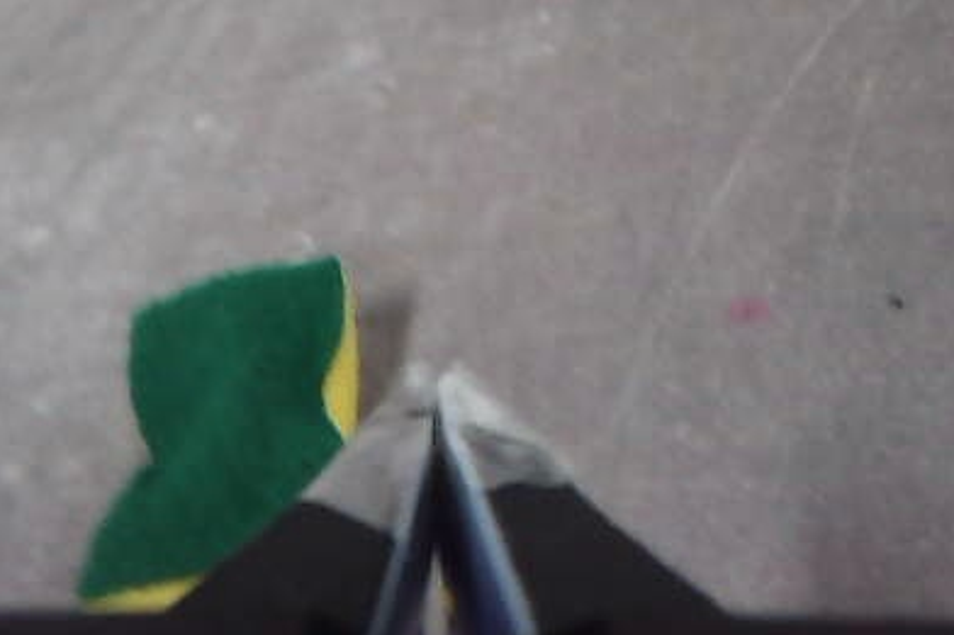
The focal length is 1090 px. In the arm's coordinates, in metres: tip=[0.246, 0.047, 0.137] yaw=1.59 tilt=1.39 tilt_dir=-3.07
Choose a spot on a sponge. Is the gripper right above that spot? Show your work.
Sponge: at (232, 412)
Spot straight below the gripper: below the picture
Error right in the picture ≈ -0.078 m
Error up in the picture ≈ 0.109 m
Picture right, in the arm's axes = (cos(yaw), sin(yaw)) = (cos(1.59), sin(1.59)) = (-0.019, 1.000)
Picture up, in the arm's axes = (-sin(yaw), cos(yaw)) = (-1.000, -0.019)
Move = error right · picture right + error up · picture up = -0.078 · (-0.019, 1.000) + 0.109 · (-1.000, -0.019) = (-0.108, -0.080) m
Goal = tip + move = (0.246, 0.047) + (-0.108, -0.080) = (0.138, -0.033) m
Distance to move = √((-0.108)² + (-0.080)²) = 0.134 m
Lined up (within 0.02 m)? 0.134 ≥ 0.02, so no
